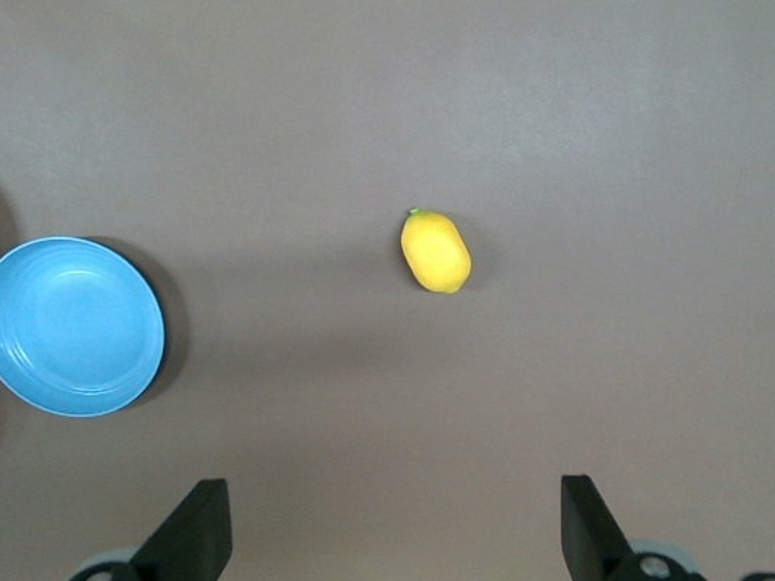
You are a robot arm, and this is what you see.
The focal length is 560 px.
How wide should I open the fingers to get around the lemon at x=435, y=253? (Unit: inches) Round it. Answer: 2 inches.
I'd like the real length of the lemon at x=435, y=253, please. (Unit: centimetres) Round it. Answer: 9 centimetres.
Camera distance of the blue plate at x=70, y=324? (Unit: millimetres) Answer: 605 millimetres.
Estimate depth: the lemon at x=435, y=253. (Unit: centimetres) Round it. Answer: 54 centimetres.
